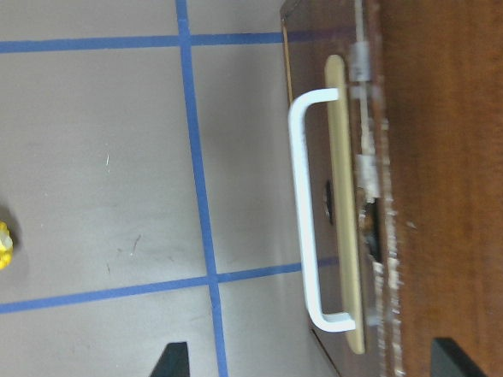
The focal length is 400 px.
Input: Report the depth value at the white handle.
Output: 27.6 centimeters
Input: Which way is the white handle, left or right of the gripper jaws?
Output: right
